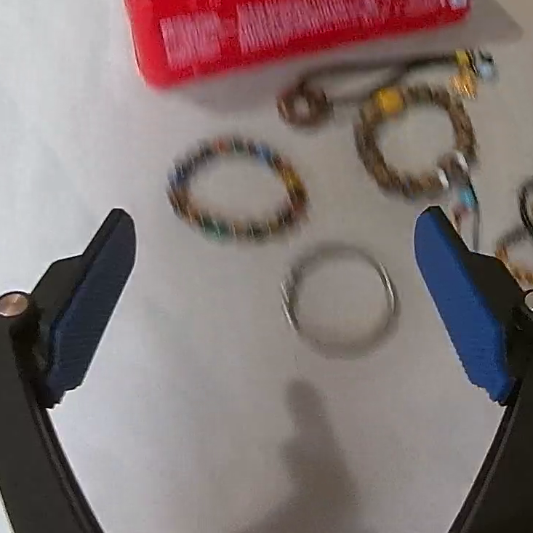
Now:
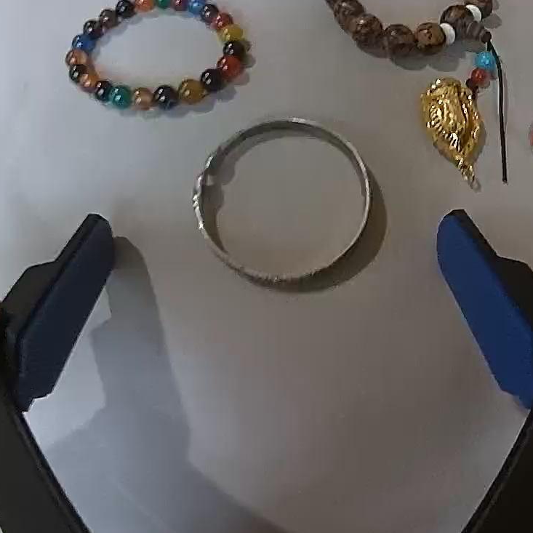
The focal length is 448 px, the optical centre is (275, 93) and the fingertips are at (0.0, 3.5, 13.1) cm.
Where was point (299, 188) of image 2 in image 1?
[348, 294]
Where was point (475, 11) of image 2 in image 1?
[462, 161]
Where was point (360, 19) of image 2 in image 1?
[381, 167]
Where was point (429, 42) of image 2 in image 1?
[429, 186]
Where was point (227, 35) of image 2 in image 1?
[290, 181]
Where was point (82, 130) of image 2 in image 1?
[192, 252]
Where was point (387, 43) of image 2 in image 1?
[400, 187]
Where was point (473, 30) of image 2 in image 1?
[460, 174]
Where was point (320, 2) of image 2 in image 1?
[353, 153]
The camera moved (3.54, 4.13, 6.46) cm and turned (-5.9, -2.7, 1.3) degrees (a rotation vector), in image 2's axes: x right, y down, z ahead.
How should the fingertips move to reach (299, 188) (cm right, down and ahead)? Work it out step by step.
Same point in image 1: (348, 294)
Lens distortion: too large to triangulate
Estimated depth ≈ 12.3 cm
Right of the camera = (x - centre x) × depth / focal length = (299 - 275) × 12.3 / 448 = 0.7 cm
Down from the camera = (y - centre y) × depth / focal length = (188 - 93) × 12.3 / 448 = 2.6 cm
Offset = (right, down, depth) - fingertips = (0.7, 2.6, 12.3) - (0.0, 3.5, 13.1) = (0.7, -0.9, -0.8) cm
Would closing now pinch that exact spot? maybe
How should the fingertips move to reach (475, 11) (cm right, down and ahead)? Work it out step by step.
Same point in image 1: (462, 161)
Lens distortion: too large to triangulate
Estimated depth ≈ 15.2 cm
Right of the camera ≈ 7.4 cm
Down from the camera ≈ -3.1 cm
Offset = (right, down, depth) - fingertips = (7.4, -3.1, 15.2) - (0.0, 3.5, 13.1) = (7.4, -6.6, 2.1) cm
Would closing now pinch that exact spot? no
